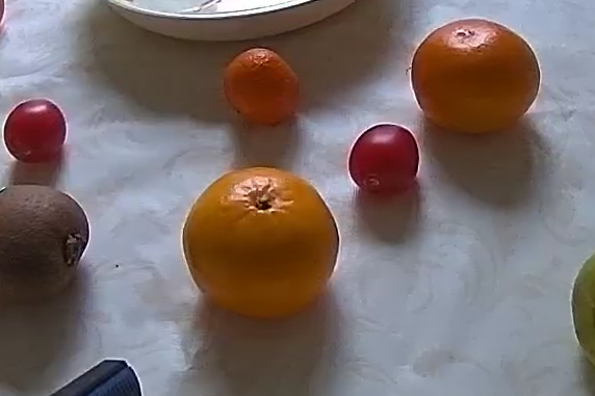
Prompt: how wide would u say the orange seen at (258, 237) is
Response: approx. 5.7 centimeters

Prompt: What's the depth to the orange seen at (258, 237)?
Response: approx. 27.1 centimeters

